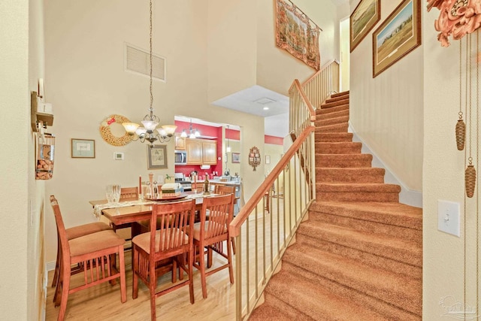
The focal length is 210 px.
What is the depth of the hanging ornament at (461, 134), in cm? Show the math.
Edges: (460, 112), (460, 150)
Physical size ≈ 13.7 cm
Size in pixels = 150 - 112 = 38 px
Depth = focal length · physical size / size in pixels = 210 · 13.7 / 38 = 75.7 cm
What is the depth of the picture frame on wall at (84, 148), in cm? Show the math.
Edges: (70, 148), (95, 148)
Physical size ≈ 35.7 cm
Size in pixels = 95 - 70 = 25 px
Depth = focal length · physical size / size in pixels = 210 · 35.7 / 25 = 299.9 cm
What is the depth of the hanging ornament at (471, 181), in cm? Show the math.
Edges: (470, 164), (470, 198)
Physical size ≈ 11.6 cm
Size in pixels = 198 - 164 = 34 px
Depth = focal length · physical size / size in pixels = 210 · 11.6 / 34 = 71.6 cm
